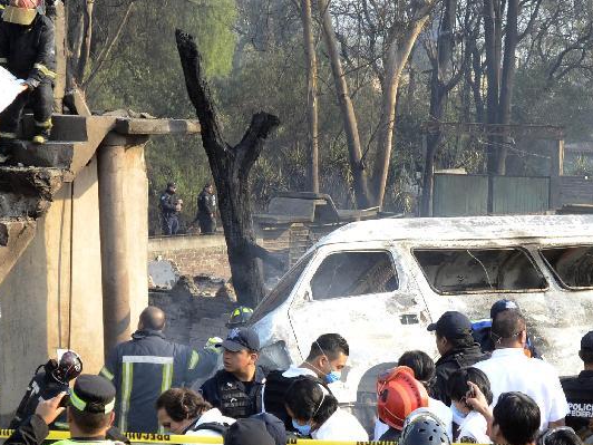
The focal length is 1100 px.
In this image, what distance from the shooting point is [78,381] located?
15.2 feet

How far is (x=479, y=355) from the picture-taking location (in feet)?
23.5

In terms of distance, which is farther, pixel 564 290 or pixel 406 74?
pixel 406 74

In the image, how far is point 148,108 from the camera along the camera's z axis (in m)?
36.6

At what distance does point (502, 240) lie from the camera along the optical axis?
33.1ft

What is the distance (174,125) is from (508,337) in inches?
220

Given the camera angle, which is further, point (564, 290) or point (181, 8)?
point (181, 8)

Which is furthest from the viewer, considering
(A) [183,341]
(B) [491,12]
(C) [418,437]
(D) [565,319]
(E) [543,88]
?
(E) [543,88]

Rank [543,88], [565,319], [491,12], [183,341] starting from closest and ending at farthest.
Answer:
[565,319]
[183,341]
[491,12]
[543,88]

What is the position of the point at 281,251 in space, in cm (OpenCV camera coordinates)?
(-30, 57, 2166)

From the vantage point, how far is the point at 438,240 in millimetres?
9871

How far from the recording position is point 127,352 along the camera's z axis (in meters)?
7.40

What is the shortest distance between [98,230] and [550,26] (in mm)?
40613

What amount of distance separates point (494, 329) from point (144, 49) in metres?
31.1

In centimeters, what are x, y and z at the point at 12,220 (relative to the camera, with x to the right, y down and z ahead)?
(-265, -2, 1020)

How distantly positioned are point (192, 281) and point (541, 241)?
10.7 meters

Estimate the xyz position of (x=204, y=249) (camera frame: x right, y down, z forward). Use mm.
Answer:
(-2138, 622, 25447)

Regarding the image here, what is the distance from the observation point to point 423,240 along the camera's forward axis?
983 cm

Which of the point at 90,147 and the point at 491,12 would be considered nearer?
the point at 90,147

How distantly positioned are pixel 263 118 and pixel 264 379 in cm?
745

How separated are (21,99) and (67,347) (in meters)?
2.49

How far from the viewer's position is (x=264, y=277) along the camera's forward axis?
1678 cm

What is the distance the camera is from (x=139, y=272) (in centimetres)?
1141
